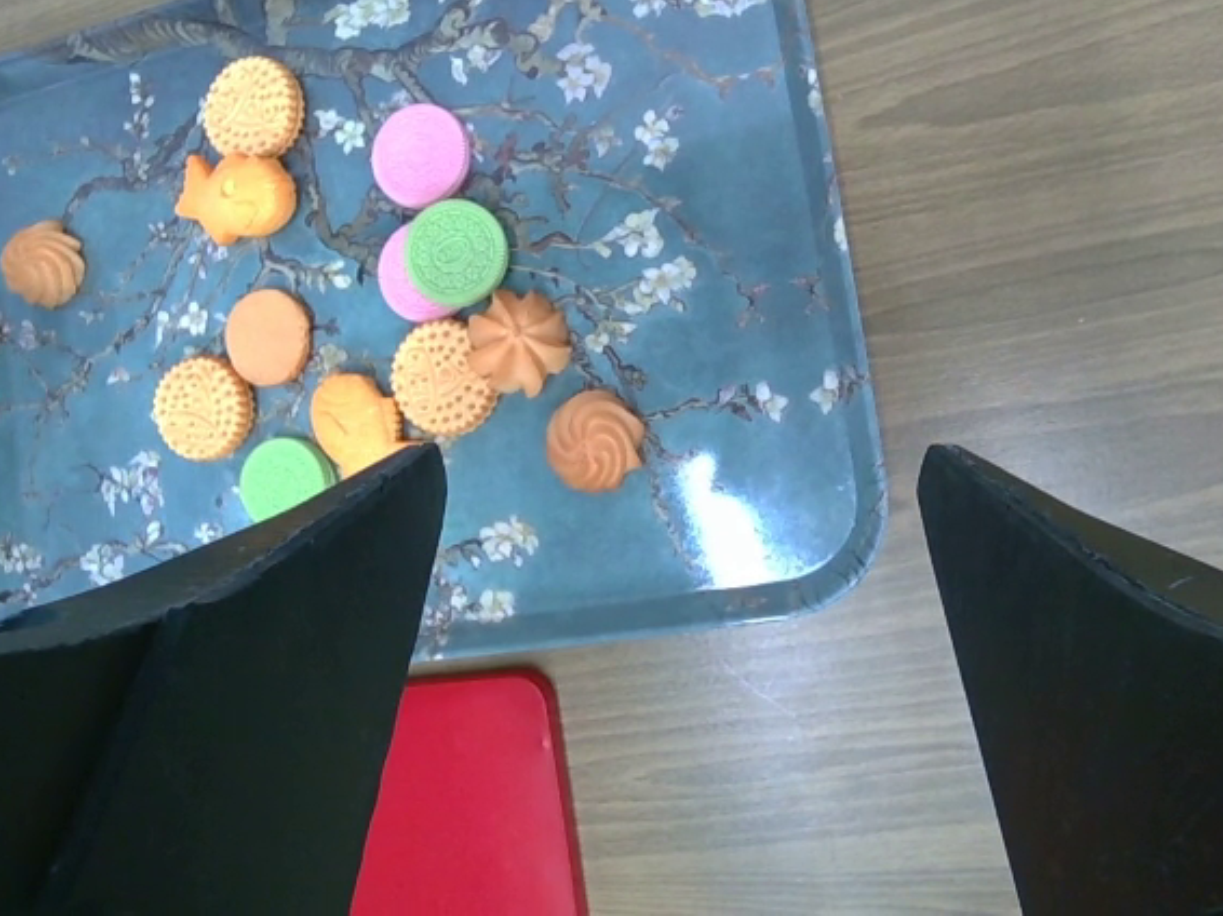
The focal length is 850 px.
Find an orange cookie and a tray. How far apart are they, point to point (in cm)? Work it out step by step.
Orange cookie: at (204, 402), depth ≈ 37.7 cm
Tray: at (608, 24), depth ≈ 34.7 cm
Gap across the image ≈ 24.2 cm
Depth gap = 37.7 - 34.7 = 3.0 cm
Total distance = sqrt(gap across the image^2 + depth gap^2) = sqrt(24.2^2 + 3.0^2) = 24.4 cm
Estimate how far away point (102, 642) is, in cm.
6.7
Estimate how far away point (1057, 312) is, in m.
0.320
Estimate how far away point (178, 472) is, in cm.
39.2
